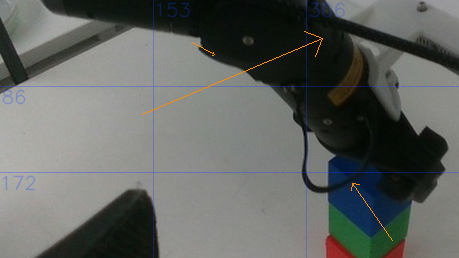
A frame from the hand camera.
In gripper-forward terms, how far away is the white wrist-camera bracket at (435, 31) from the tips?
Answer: Measured along the approach axis, the fingertips are short of the white wrist-camera bracket at (435, 31) by 259 mm.
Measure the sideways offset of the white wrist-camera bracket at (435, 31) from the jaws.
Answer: To be in line with the white wrist-camera bracket at (435, 31), the fingertips should slide 80 mm right.
